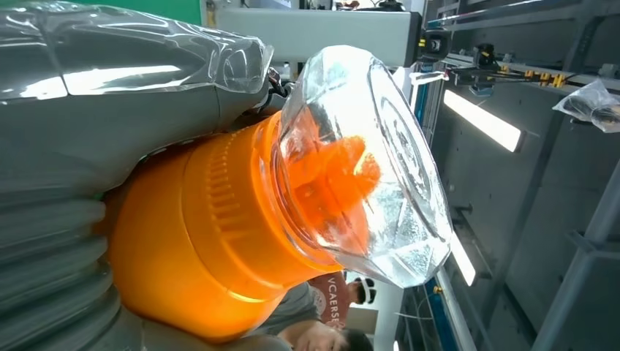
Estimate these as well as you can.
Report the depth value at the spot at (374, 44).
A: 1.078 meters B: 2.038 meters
A

